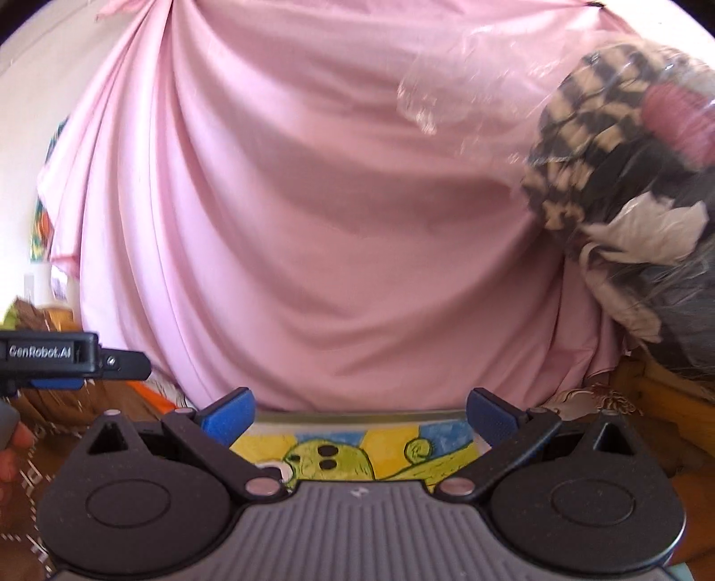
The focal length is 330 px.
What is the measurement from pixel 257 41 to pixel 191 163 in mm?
242

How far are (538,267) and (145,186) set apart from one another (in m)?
0.609

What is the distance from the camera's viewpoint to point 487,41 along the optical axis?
0.275 m

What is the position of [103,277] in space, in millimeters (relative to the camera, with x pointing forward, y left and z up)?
(413, 417, 53)

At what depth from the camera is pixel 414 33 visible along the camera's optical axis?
14.40 inches

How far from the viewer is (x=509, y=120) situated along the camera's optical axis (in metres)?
0.293

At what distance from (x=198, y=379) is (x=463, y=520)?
444 mm

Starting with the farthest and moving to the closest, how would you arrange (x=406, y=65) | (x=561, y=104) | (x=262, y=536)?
(x=406, y=65) > (x=561, y=104) > (x=262, y=536)

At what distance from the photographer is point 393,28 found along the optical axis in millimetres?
367

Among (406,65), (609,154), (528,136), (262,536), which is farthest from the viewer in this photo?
(406,65)

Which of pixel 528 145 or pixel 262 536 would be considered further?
pixel 528 145

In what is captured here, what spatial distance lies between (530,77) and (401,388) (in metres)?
0.399

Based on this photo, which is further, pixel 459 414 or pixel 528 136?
pixel 459 414

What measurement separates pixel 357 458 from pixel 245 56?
24.97 inches

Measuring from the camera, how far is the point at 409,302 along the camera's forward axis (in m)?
0.416

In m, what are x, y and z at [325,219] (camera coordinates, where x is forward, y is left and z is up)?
(0.438, 0.049, 0.124)

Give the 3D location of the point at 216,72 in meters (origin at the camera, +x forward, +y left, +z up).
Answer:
(0.400, 0.238, 0.391)

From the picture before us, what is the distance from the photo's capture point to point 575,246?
0.292m

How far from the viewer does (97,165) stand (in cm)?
40.3

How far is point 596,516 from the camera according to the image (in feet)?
0.127

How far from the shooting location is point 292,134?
0.406 meters

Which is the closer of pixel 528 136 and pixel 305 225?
pixel 528 136

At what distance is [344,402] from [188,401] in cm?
22.2
